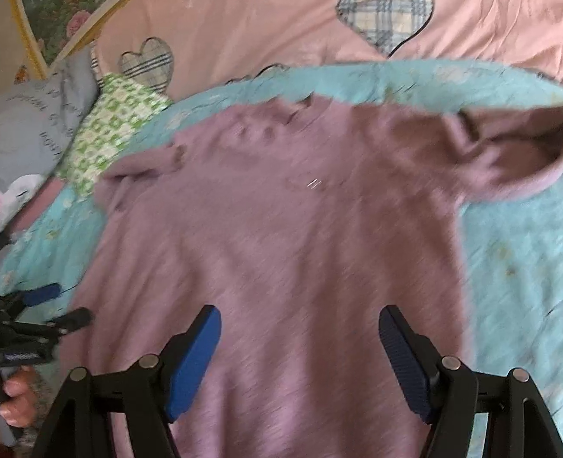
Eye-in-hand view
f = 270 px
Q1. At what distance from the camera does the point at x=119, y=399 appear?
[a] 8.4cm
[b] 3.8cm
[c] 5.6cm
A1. c

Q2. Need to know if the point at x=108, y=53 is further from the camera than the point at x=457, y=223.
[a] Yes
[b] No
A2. a

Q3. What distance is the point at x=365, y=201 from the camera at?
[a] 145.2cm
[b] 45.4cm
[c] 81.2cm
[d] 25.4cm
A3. d

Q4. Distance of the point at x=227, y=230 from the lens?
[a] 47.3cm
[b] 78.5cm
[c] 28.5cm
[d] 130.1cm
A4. c

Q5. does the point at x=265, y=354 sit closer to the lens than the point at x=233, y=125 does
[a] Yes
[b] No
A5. a

